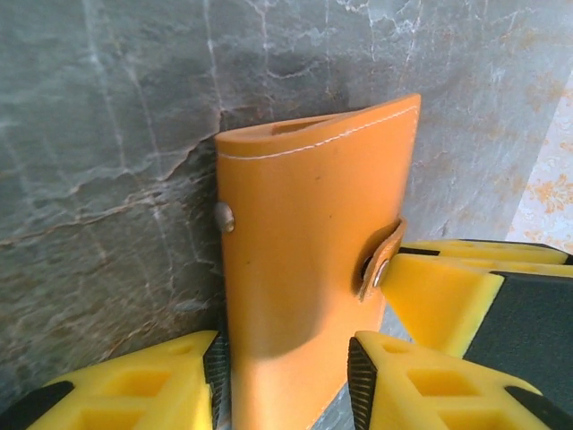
The gap between the jaw tips and the card holder at (x=304, y=269) is about 0.9 inches.
